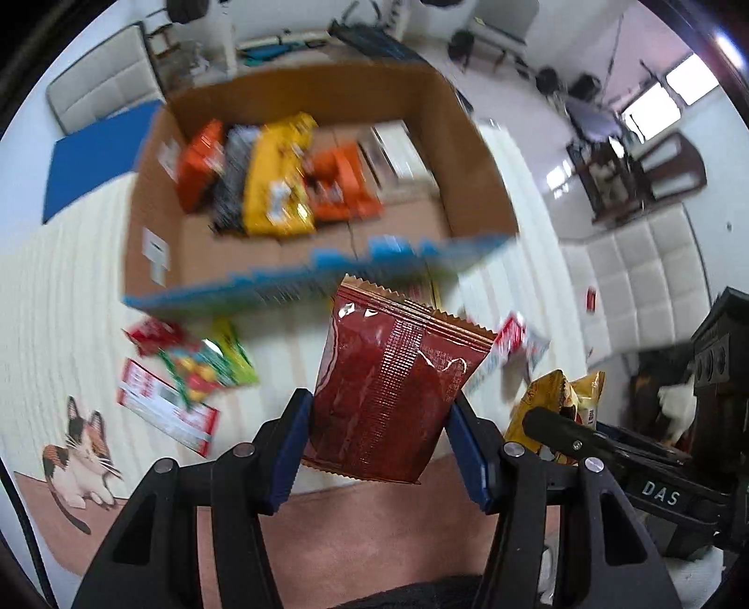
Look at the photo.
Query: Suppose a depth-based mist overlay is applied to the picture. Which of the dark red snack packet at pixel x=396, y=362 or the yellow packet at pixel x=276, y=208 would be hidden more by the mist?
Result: the yellow packet
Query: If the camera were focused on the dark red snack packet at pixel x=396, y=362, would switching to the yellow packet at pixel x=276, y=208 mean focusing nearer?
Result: no
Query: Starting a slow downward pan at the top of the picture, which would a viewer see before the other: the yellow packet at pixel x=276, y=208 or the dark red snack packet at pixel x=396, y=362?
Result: the yellow packet
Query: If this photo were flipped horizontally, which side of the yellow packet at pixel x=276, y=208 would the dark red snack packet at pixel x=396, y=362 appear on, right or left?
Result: left
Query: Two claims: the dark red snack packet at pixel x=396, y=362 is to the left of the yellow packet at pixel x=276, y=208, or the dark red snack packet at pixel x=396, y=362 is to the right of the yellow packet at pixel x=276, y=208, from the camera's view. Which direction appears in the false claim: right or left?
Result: left
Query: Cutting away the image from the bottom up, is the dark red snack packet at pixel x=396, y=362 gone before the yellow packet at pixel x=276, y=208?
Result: yes
